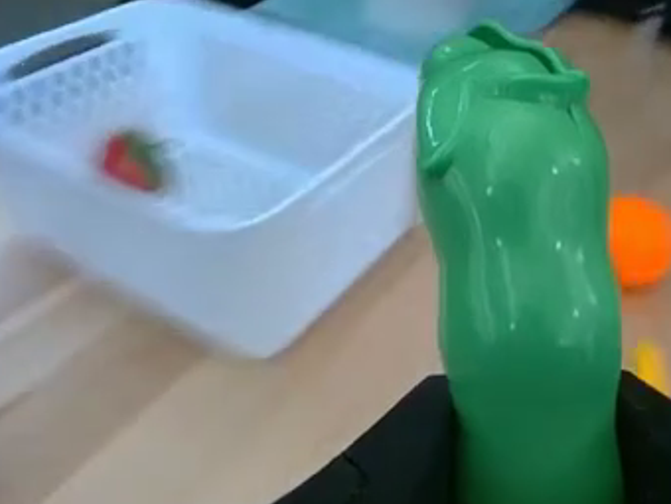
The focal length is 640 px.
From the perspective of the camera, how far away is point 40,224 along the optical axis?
33.4 centimetres

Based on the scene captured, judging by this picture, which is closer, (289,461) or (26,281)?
(289,461)

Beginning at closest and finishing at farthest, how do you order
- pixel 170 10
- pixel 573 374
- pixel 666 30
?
pixel 573 374 < pixel 170 10 < pixel 666 30

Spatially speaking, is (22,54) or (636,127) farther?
(636,127)

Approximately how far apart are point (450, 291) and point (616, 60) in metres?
0.53

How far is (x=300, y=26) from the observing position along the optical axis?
21.76 inches

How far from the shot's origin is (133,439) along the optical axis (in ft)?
0.88

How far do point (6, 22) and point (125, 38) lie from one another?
2615mm

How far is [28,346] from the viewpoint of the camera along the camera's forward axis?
12.51 inches

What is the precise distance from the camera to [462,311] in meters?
0.08

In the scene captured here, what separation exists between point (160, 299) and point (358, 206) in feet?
0.32

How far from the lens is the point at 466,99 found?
0.08 m

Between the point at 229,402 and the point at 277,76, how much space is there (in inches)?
7.30

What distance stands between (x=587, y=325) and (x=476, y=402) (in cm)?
1.7

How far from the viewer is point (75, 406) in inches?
11.37

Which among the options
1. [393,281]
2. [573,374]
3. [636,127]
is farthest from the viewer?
[636,127]

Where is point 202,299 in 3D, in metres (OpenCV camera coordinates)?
(-0.053, 0.020, 0.276)

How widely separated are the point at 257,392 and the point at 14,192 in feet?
0.48

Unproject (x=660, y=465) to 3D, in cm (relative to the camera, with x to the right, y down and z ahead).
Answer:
(3.8, 2.5, 6.9)

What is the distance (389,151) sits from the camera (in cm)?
29.1

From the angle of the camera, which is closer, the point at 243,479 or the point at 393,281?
the point at 243,479

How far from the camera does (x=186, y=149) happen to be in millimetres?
430

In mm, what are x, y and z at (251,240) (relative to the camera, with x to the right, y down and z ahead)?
(-29, -4, 243)
